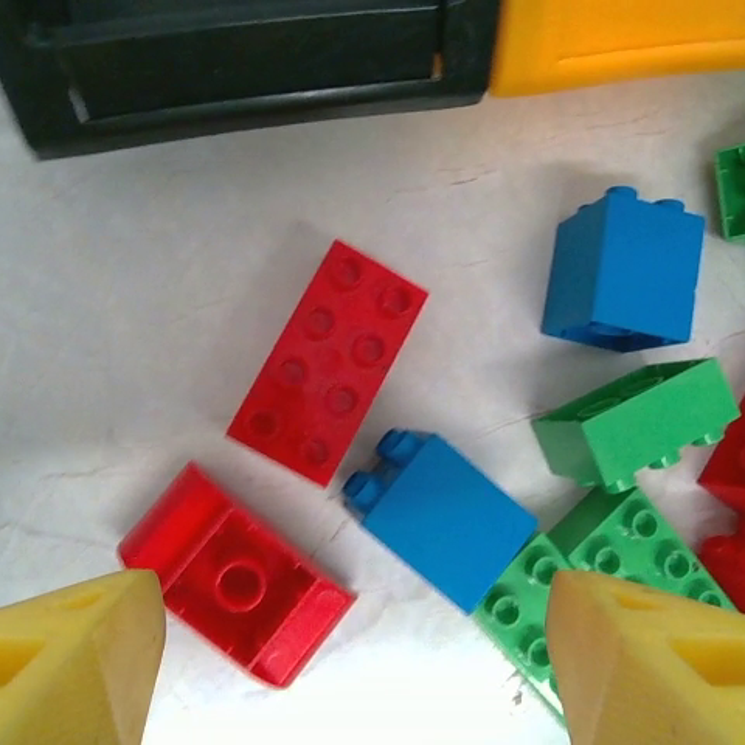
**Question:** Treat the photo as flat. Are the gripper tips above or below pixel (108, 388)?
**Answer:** below

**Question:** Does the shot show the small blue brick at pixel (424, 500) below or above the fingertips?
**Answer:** above

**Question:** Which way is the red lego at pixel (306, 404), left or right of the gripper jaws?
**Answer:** left

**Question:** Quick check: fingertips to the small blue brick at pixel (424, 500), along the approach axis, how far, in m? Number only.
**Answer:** 0.061

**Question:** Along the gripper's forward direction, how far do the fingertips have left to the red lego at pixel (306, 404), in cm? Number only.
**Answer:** 7.9

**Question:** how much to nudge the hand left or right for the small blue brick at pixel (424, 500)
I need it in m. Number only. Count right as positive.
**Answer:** +0.019

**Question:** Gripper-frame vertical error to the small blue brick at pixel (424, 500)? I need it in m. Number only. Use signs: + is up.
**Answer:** -0.027

